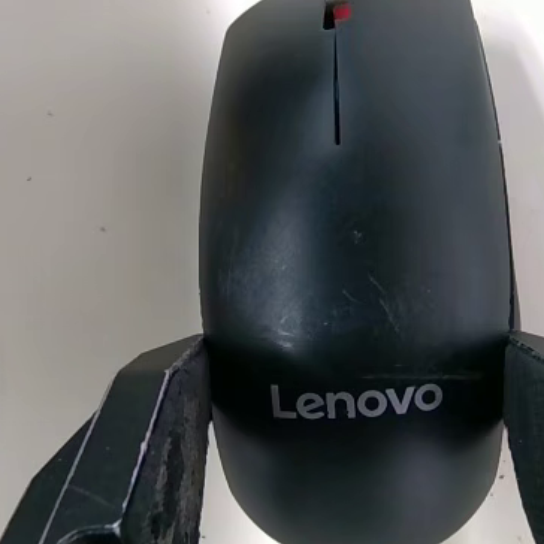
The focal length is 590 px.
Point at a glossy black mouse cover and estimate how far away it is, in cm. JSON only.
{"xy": [359, 293], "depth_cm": 8.7}
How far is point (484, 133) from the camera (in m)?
0.100
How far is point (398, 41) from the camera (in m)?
0.098
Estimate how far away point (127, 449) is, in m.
0.063
